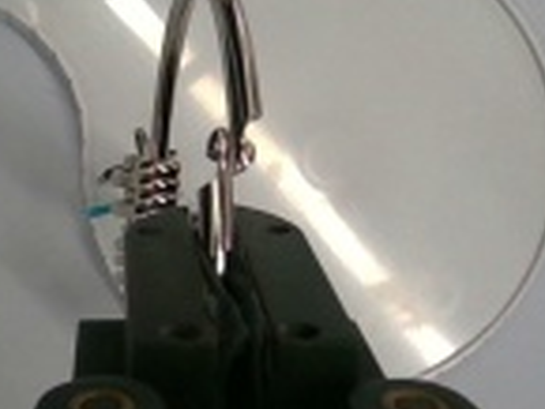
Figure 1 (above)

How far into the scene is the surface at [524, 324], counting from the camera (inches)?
Roughly 12.6 inches
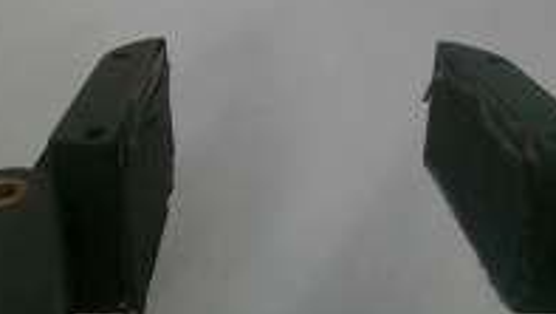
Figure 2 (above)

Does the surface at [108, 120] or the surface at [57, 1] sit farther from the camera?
The surface at [57, 1]
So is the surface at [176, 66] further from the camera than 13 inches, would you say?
No
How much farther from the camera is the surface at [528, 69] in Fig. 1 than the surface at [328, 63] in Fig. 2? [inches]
6.2 inches
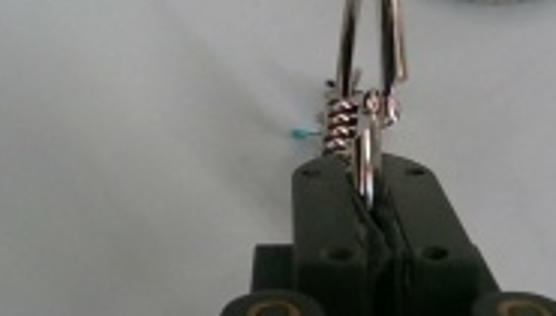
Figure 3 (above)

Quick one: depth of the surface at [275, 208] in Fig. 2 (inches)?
Roughly 5.7 inches
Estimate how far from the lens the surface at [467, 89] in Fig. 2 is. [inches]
Roughly 3.8 inches
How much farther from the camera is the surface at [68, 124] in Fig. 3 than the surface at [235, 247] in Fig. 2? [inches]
5.1 inches
